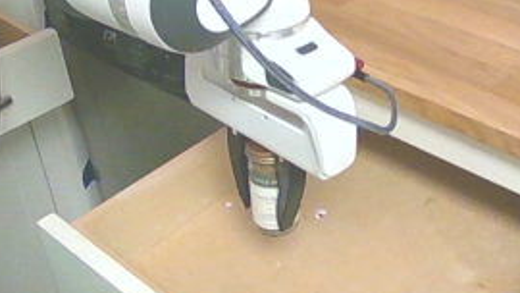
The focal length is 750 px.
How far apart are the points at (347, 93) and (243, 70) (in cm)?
8.9
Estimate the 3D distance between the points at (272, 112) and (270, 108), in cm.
0.5
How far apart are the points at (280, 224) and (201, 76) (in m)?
0.16
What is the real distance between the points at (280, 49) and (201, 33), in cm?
9.8
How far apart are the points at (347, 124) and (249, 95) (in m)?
0.10
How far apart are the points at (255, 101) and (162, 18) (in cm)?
17.6
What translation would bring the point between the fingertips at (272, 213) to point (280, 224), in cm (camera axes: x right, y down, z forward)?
1.0, 0.7, -2.4
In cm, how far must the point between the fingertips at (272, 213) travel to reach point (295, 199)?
4.6
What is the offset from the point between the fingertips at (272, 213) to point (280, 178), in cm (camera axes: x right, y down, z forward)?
1.2, -4.2, -5.2
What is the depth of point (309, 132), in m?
0.63
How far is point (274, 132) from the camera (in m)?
0.67
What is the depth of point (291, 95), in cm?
61.5
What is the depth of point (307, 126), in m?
0.63
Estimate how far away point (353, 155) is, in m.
0.64
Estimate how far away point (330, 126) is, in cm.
61.3
